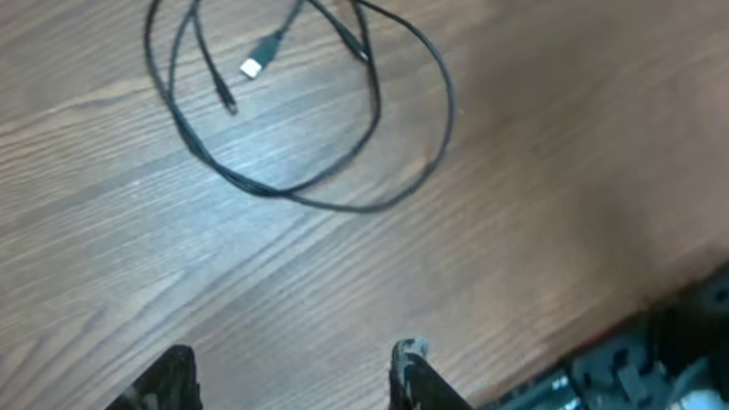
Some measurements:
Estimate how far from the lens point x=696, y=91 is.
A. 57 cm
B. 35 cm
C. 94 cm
A. 57 cm
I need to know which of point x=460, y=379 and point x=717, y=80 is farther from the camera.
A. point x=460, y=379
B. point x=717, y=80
B. point x=717, y=80
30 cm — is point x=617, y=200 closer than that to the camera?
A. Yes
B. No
B. No
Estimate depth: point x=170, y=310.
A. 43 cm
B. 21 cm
A. 43 cm
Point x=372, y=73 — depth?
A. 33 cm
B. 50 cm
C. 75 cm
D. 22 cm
B. 50 cm
